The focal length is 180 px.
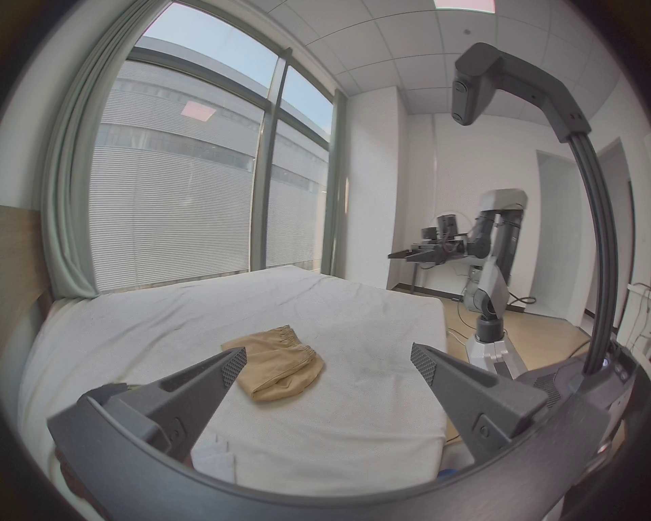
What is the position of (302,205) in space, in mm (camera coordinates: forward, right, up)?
(2009, -267, 651)

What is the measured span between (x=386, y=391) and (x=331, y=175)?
2291 mm

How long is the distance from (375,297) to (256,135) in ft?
5.879

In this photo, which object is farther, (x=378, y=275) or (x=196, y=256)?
(x=378, y=275)

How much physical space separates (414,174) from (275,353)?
2938mm

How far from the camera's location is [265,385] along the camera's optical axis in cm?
33.9

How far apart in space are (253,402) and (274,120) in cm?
202.8

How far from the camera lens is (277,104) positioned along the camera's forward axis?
4.436ft

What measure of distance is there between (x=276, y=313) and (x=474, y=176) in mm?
3093

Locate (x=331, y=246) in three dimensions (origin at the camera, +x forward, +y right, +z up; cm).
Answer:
(229.6, 8.6, 19.6)

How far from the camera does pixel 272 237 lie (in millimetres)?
1707

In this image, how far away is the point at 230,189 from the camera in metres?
1.335

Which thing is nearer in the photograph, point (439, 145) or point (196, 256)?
point (196, 256)

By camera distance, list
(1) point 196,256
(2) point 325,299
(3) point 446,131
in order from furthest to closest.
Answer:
(3) point 446,131 > (1) point 196,256 > (2) point 325,299

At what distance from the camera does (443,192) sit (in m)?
2.213

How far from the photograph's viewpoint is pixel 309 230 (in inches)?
86.35

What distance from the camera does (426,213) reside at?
237.0 cm

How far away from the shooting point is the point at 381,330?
69.6 cm

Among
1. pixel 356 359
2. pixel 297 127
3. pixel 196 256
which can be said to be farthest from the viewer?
pixel 297 127

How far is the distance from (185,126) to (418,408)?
76.91 inches

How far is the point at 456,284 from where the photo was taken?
7.368 ft

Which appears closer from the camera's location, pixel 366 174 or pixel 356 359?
pixel 356 359

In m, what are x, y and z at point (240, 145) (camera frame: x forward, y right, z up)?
(1.312, -0.763, 1.046)
